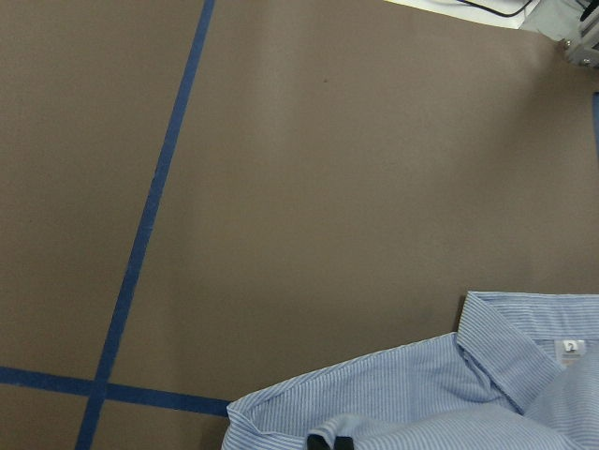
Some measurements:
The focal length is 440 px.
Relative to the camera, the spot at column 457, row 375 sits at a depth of 32 centimeters.
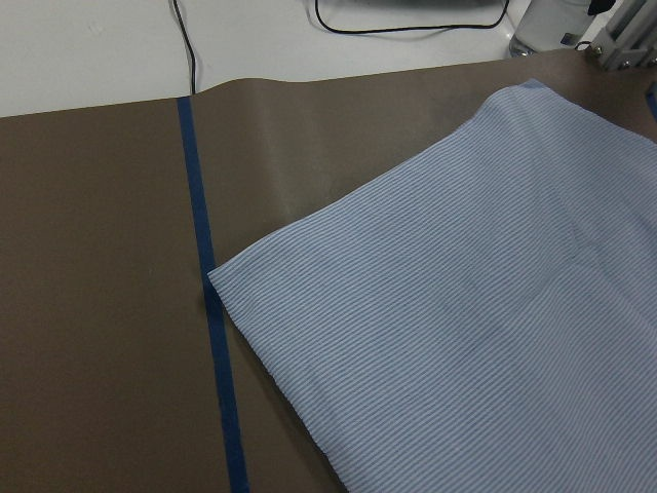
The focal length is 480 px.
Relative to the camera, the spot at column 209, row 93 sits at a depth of 38 centimeters.
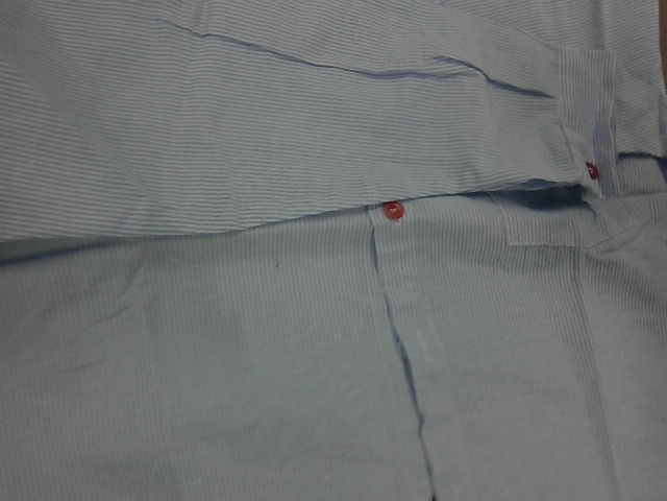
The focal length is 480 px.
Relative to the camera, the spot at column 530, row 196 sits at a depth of 32 centimeters.
